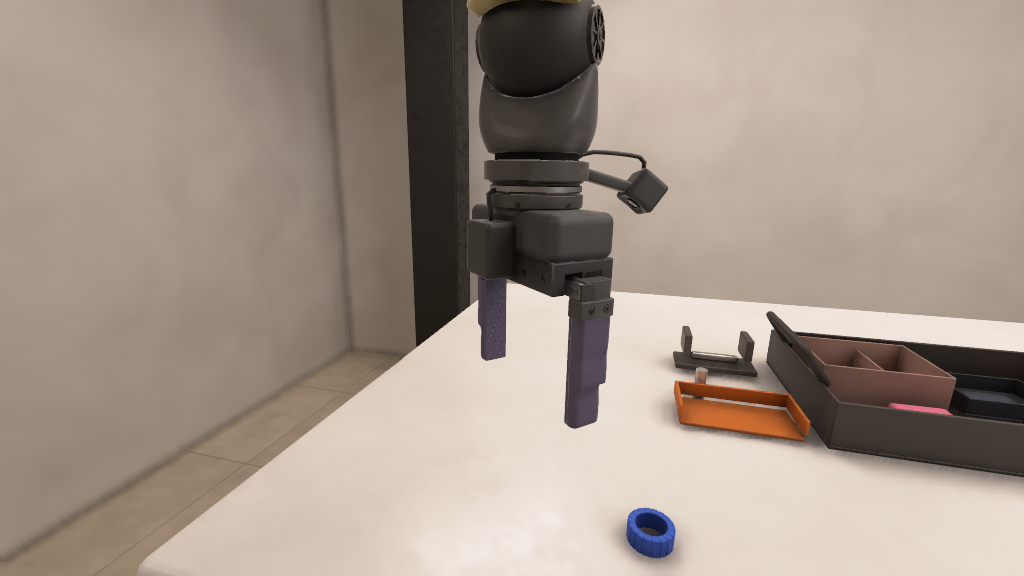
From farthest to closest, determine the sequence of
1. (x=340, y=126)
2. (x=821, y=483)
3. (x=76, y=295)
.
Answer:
1. (x=340, y=126)
2. (x=76, y=295)
3. (x=821, y=483)

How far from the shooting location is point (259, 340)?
81.95 inches

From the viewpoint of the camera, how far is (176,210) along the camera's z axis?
1654 mm

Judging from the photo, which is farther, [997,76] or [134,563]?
[997,76]

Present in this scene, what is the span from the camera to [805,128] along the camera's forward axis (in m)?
1.899

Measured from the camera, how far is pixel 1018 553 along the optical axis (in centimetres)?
40.2

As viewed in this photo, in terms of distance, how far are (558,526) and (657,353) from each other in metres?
0.495

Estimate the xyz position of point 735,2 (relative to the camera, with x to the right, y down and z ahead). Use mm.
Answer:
(938, -1198, 1860)

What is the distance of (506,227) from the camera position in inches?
10.92

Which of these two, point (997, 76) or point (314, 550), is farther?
point (997, 76)

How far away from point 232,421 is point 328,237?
41.25 inches

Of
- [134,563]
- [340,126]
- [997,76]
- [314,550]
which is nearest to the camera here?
[314,550]

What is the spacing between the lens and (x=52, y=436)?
1.342m

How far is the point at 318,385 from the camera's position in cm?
231.6

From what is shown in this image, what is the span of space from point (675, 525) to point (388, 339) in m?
2.447

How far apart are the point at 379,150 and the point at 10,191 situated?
1.462 metres

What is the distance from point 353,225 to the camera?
8.458 feet

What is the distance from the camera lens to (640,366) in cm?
78.9

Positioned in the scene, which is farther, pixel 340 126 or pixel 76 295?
pixel 340 126

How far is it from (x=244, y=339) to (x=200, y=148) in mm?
822

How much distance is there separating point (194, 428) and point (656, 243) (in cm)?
217.3

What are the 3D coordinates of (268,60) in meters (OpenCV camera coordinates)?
(-1.103, -1.030, 2.007)

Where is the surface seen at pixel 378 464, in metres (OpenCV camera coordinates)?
(-0.154, 0.204, 0.512)
